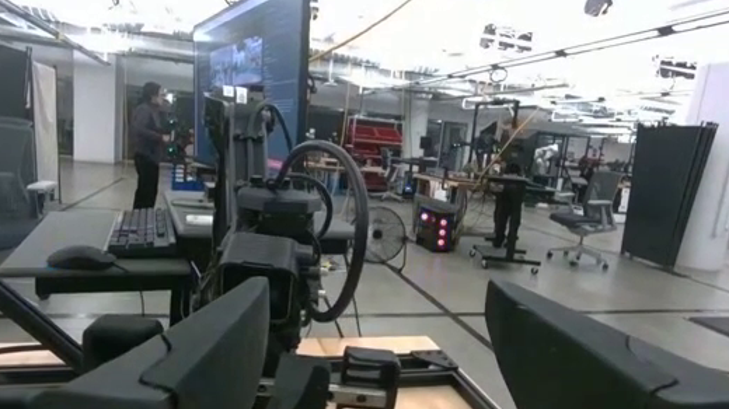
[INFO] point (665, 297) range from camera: 464 cm.
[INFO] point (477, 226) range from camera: 614 cm.
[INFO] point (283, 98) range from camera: 94 cm.
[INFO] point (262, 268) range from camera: 28 cm.
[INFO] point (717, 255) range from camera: 547 cm.
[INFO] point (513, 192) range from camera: 542 cm.
